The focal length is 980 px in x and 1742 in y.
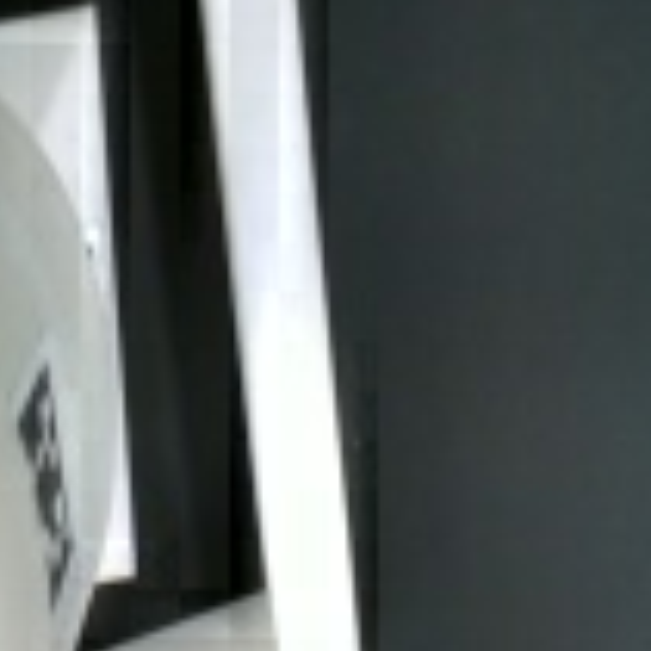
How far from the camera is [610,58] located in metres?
0.28

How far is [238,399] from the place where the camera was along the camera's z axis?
27.0 cm

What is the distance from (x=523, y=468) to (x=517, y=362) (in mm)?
18

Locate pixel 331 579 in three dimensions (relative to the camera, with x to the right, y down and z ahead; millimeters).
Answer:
(2, 37, 255)

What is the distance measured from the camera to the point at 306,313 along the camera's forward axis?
24.5 cm

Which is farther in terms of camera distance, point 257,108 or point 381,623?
point 381,623

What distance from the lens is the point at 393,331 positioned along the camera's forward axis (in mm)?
279

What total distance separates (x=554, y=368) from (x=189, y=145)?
4.34 inches

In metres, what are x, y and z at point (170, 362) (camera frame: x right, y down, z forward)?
(-0.043, 0.006, 0.267)

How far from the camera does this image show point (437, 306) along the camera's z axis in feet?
0.92

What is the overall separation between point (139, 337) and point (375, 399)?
67 mm

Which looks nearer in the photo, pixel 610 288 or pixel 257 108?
pixel 257 108

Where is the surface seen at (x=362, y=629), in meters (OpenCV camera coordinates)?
(0.011, 0.050, 0.289)

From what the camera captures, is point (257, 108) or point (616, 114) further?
point (616, 114)

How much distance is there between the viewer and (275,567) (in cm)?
25.2

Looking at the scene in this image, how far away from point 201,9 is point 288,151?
0.04 meters

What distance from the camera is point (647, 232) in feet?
0.95

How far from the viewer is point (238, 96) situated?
235 mm

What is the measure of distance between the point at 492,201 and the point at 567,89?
26mm

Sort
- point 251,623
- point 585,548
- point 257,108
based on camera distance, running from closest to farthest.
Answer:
point 257,108 < point 251,623 < point 585,548

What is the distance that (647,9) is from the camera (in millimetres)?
281

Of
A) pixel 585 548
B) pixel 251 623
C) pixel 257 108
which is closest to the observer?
pixel 257 108

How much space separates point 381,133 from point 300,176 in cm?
3.9
